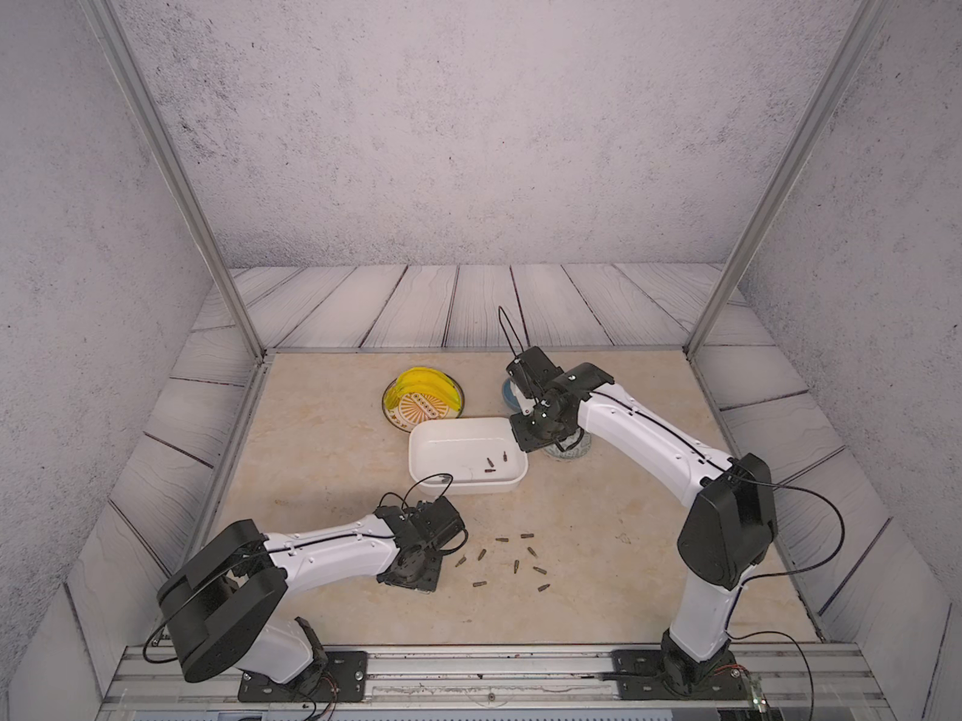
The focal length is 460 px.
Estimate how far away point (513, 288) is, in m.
1.129
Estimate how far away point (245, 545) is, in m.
0.462
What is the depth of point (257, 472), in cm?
100.2
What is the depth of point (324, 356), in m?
1.236
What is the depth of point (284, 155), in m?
0.892
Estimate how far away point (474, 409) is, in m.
1.105
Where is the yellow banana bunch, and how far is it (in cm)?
(417, 379), 109.3 cm
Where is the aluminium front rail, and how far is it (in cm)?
(811, 681), 71.5 cm
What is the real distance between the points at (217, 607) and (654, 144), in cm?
101.0
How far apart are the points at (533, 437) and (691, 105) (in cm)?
66.4
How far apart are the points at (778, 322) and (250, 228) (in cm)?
113.8
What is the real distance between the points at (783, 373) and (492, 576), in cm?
71.6
